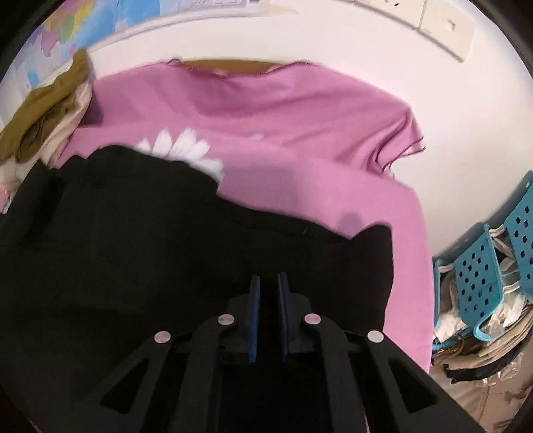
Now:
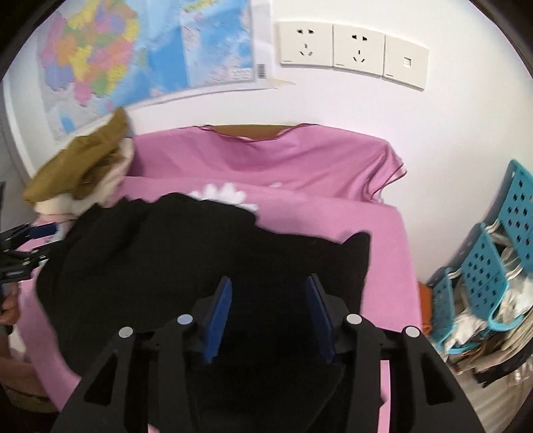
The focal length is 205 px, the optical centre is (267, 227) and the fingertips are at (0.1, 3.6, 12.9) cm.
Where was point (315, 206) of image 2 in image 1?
[308, 171]
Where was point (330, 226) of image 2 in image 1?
[328, 203]
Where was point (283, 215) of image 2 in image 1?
[260, 178]
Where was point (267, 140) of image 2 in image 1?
[251, 76]
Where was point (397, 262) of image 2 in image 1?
[414, 266]
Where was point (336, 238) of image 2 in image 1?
[337, 225]
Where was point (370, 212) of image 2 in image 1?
[383, 192]
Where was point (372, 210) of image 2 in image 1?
[385, 189]
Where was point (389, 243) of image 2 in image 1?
[407, 239]
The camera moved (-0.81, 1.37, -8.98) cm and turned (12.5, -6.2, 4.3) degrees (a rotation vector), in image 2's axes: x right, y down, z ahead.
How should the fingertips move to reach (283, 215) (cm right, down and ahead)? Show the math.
Same point in image 1: (260, 178)
Lens distortion: small
Without the rotation = (260, 178) rotated by (-12.5, 6.2, -4.3) degrees = (280, 223)
Disparity in y = 223 − 215 = 8 px, too small to triangulate
Estimated depth ≈ 26.2 cm
Right of the camera = (x − centre x) × depth ÷ focal length = (283 − 267) × 26.2 ÷ 205 = 2.0 cm
Down from the camera = (y − centre y) × depth ÷ focal length = (215 − 227) × 26.2 ÷ 205 = -1.5 cm
Offset = (right, down, depth) − fingertips = (2.0, -1.5, 26.2) − (0.1, 3.6, 12.9) = (1.9, -5.1, 13.3) cm
Would closing now pinch that exact spot? no
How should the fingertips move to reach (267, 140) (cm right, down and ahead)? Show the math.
Same point in image 1: (251, 76)
Lens distortion: too large to triangulate
Estimated depth ≈ 32.5 cm
Right of the camera ≈ 0.1 cm
Down from the camera ≈ -14.7 cm
Offset = (right, down, depth) − fingertips = (0.1, -14.7, 32.5) − (0.1, 3.6, 12.9) = (0.0, -18.3, 19.6) cm
Would closing now pinch that exact spot? no
